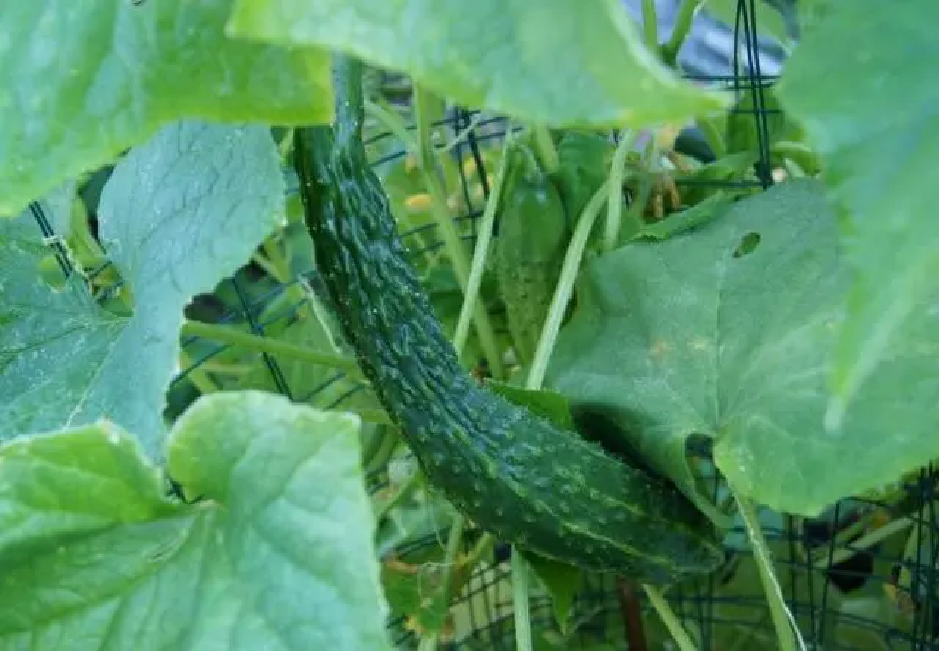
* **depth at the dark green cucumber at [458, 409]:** 27.7 in
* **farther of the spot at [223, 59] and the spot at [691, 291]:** The spot at [691, 291]
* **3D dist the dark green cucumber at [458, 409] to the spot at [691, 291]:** 4.2 in
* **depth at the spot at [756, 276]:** 28.5 in
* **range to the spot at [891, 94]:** 19.8 in
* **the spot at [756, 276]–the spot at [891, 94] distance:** 8.9 in
